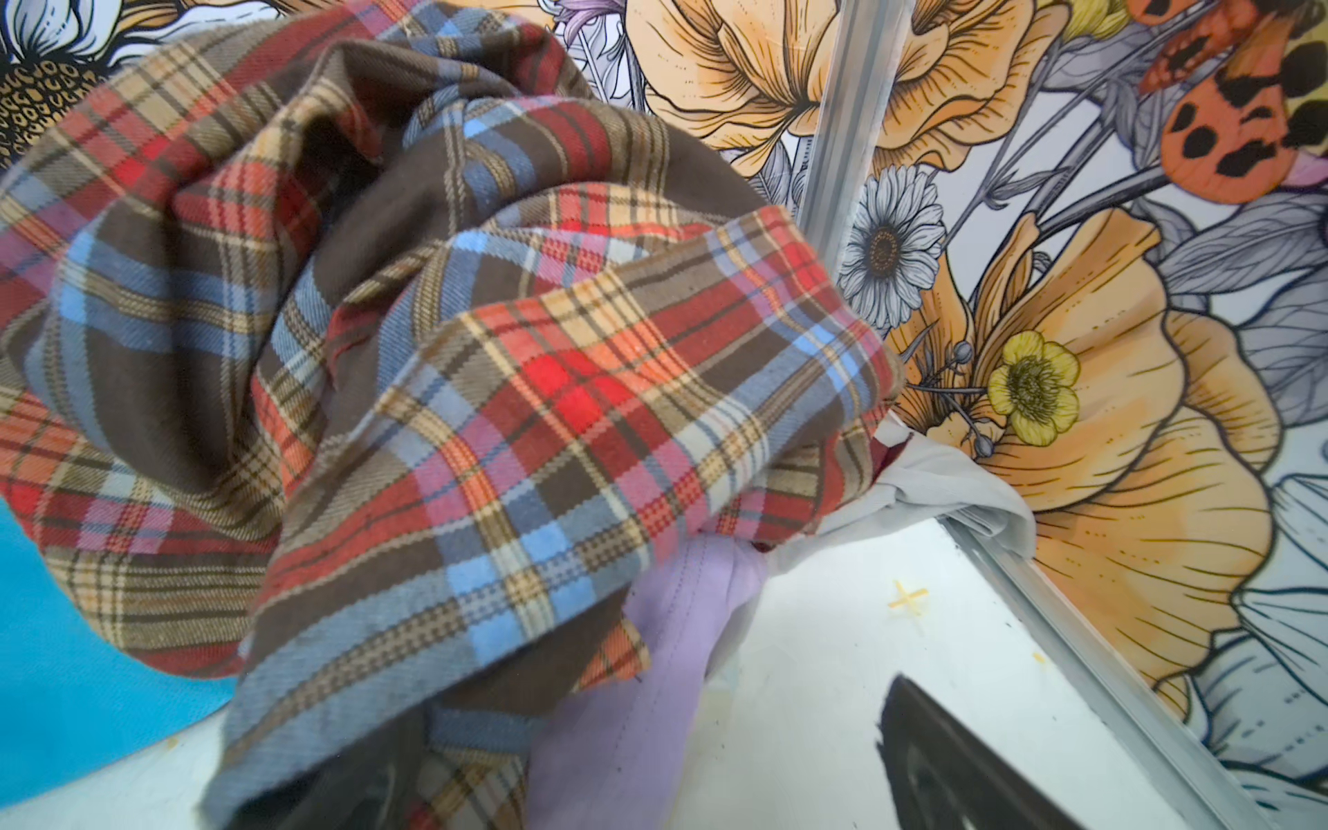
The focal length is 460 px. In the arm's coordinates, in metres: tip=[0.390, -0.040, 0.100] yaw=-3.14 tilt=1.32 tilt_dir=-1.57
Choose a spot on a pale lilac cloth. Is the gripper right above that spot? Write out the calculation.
Pale lilac cloth: at (611, 745)
Spot straight below the gripper: (642, 793)
Error right in the picture: about -0.010 m
Error up in the picture: about 0.010 m
Picture right, in the arm's axes = (cos(yaw), sin(yaw)) = (cos(-3.14), sin(-3.14)) = (-1.000, -0.002)
Picture up, in the arm's axes = (-sin(yaw), cos(yaw)) = (0.002, -1.000)
Move = error right * picture right + error up * picture up = -0.010 * (-1.000, -0.002) + 0.010 * (0.002, -1.000) = (0.010, -0.010) m
New position = tip + move = (0.390, -0.040) + (0.010, -0.010) = (0.400, -0.050) m
Distance to move = sqrt(0.010^2 + (-0.010)^2) = 0.014 m
Lined up (within 0.02 m)? 0.014 < 0.02, so yes
